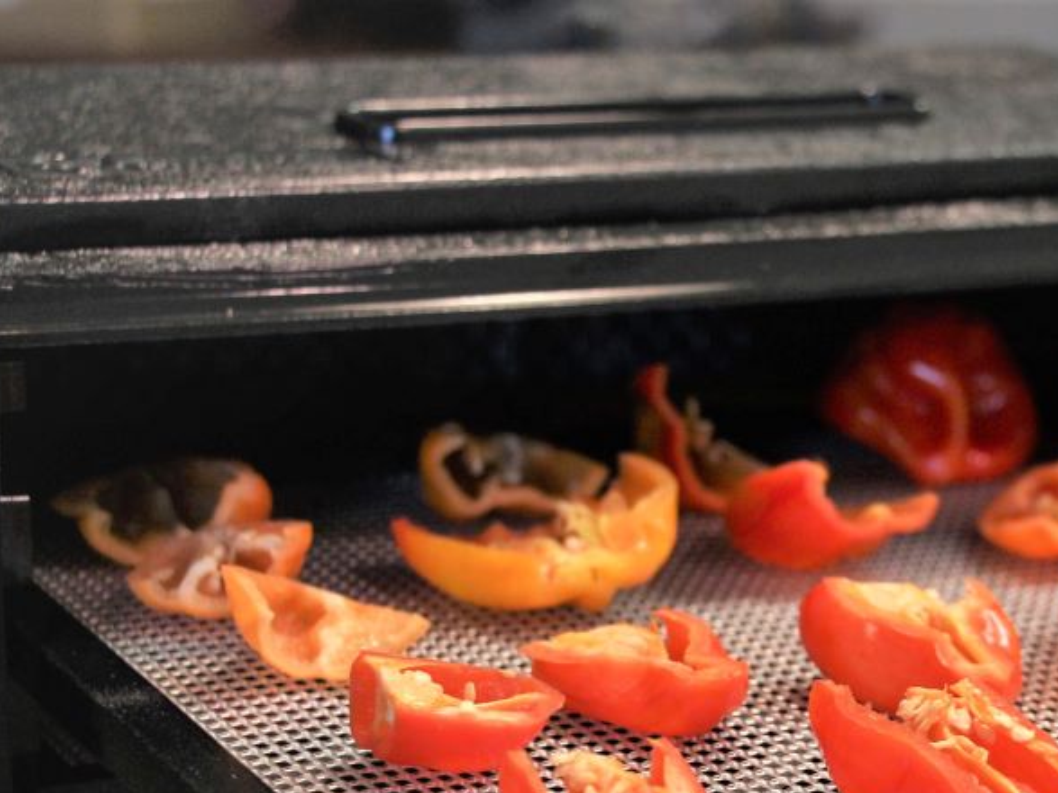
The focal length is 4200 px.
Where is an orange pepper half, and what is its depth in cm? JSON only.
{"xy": [557, 548], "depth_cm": 90.8}
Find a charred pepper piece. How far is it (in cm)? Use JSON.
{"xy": [164, 501], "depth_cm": 92.6}
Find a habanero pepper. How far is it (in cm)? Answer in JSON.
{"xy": [934, 397], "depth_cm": 104.4}
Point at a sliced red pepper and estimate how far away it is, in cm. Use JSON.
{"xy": [954, 772], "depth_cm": 77.7}
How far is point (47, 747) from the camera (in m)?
0.862
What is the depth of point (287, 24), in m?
1.308
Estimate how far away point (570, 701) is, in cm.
84.4
